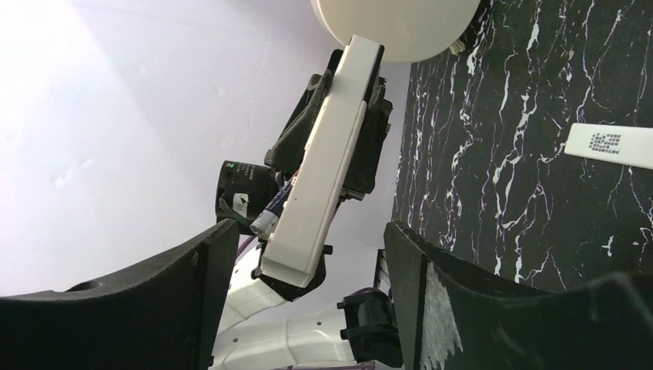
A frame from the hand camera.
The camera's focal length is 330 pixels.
Seen from the camera, the remote control at (331, 146) lies at a depth of 162 mm.
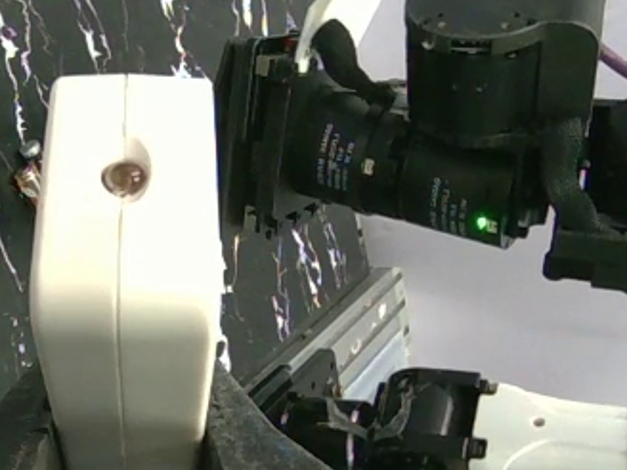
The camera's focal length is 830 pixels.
Seen from the camera, the remote control at (125, 283) lies at a depth of 83 mm.
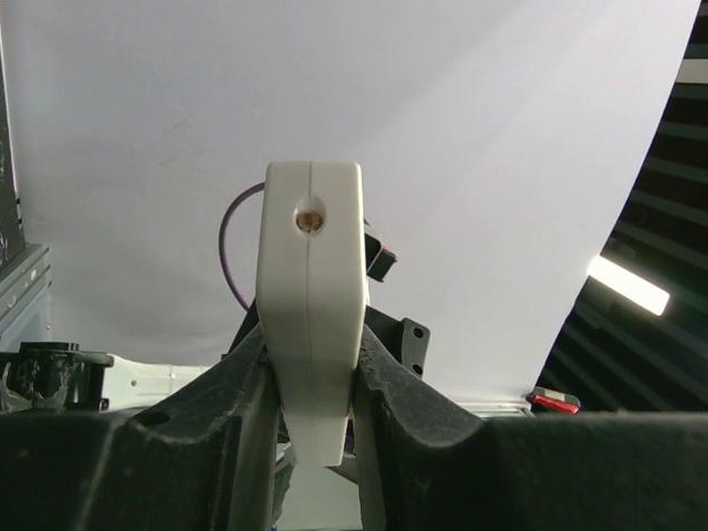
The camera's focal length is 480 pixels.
Seen from the camera, the surface at (560, 73) lies at a depth of 743 mm.
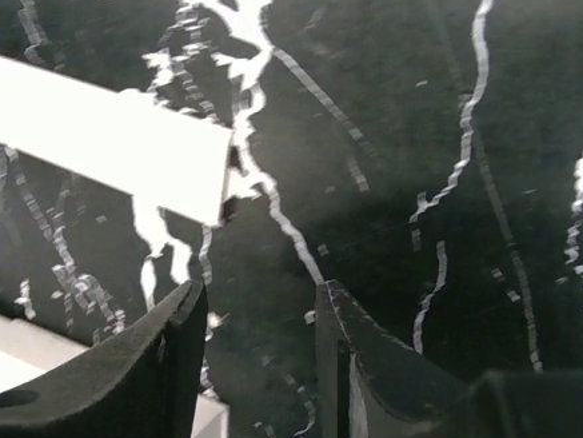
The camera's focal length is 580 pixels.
Seen from the camera, the strip at (55, 127) lies at a depth of 188 mm.
